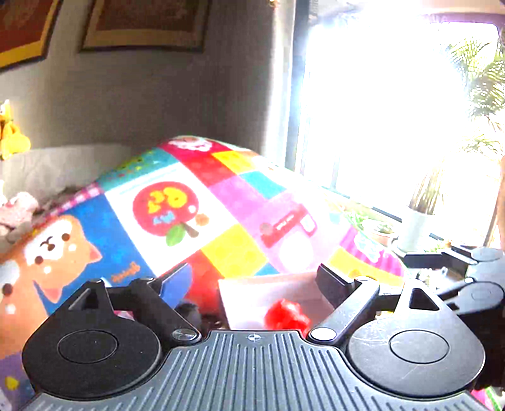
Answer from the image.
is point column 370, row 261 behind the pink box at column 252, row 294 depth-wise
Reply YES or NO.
YES

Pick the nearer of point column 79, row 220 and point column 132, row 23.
point column 79, row 220

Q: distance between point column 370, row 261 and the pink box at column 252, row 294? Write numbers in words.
fourteen inches

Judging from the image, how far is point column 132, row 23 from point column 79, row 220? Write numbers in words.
forty-six inches

